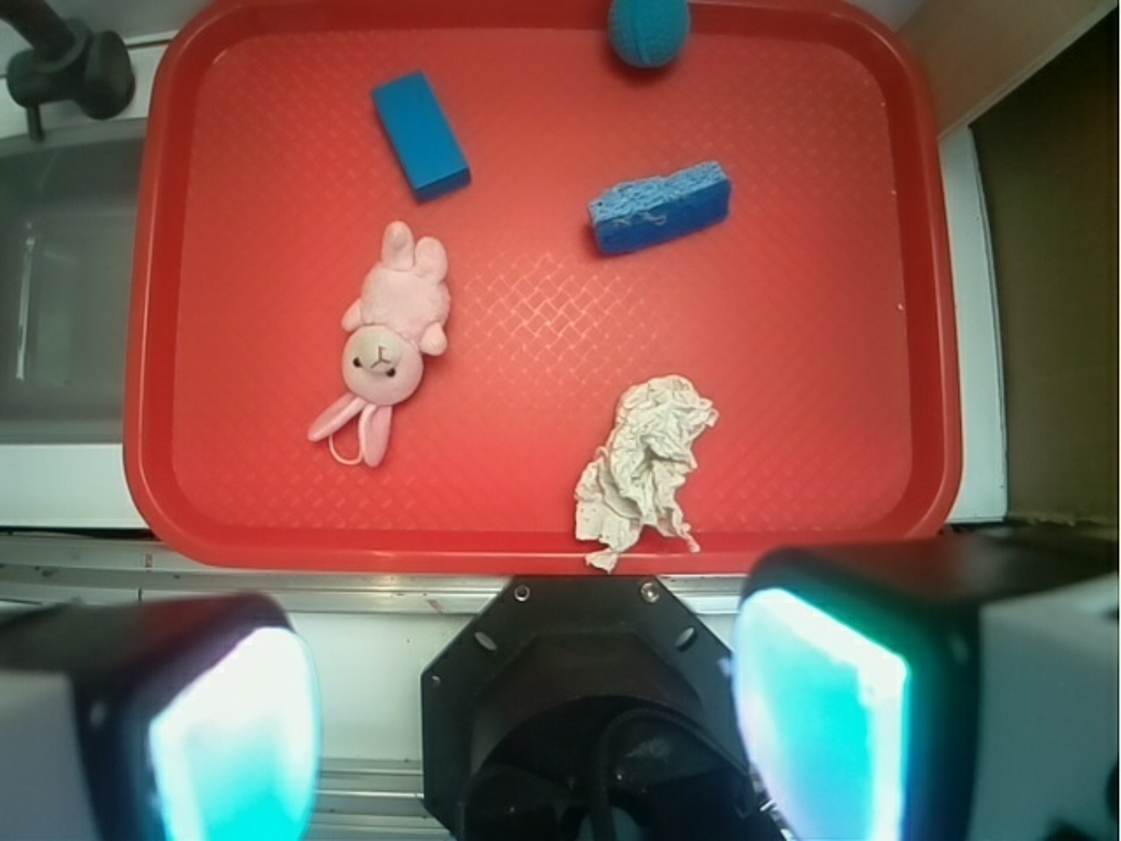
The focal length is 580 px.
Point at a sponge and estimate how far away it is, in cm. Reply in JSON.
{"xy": [661, 209], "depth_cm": 27.4}
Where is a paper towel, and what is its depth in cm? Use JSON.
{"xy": [647, 463], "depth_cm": 26.4}
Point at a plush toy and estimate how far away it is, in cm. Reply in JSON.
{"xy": [389, 342], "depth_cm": 25.8}
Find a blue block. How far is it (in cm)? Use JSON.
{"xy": [423, 134], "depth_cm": 28.1}
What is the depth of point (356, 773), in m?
0.277
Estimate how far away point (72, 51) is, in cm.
26.5
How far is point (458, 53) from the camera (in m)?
0.300
